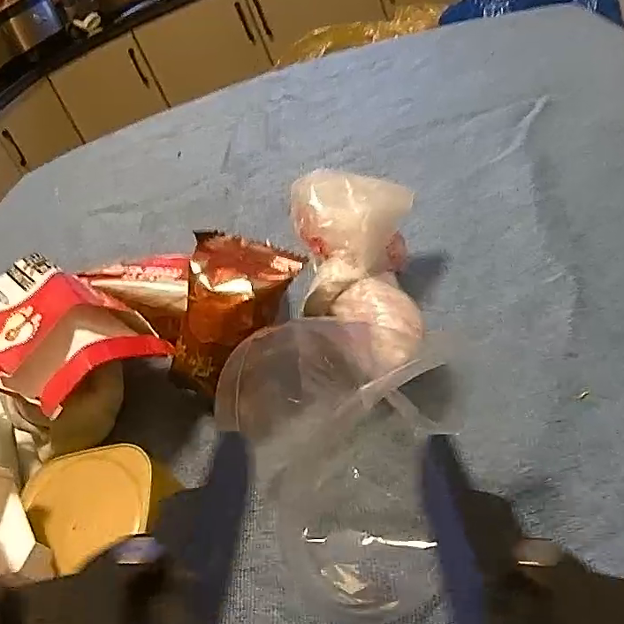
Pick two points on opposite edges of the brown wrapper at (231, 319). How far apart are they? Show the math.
Real size ≈ 5.9 cm
Edge pixels: (213, 395), (252, 240)
Size in pixels = √((252 - 213)² + (395 - 240)²) = 160 px
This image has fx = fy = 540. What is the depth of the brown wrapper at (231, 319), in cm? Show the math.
Depth = focal length × real size / size in pixels = 540 × 5.9 / 160 = 19.9 cm
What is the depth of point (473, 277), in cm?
22.8
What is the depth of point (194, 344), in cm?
19.1
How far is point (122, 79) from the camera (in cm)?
154.0
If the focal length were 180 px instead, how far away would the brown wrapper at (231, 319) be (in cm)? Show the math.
Depth = focal length × real size / size in pixels = 180 × 5.9 / 160 = 6.6 cm
